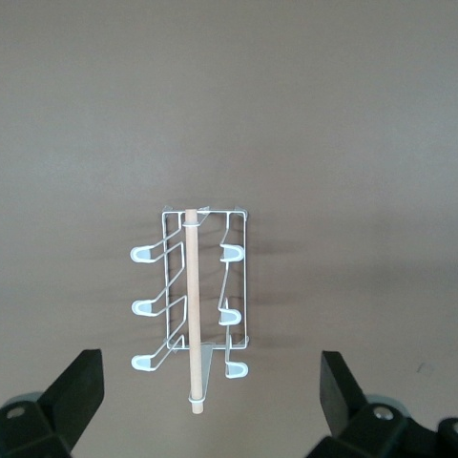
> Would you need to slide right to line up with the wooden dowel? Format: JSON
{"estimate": false}
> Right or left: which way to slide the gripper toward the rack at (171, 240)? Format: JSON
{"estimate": "left"}
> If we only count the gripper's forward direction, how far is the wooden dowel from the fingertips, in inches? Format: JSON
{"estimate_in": 10.1}
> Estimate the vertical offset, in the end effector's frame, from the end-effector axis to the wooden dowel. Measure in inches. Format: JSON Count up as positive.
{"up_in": 2.4}
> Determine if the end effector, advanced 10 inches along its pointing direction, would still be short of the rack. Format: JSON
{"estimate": true}
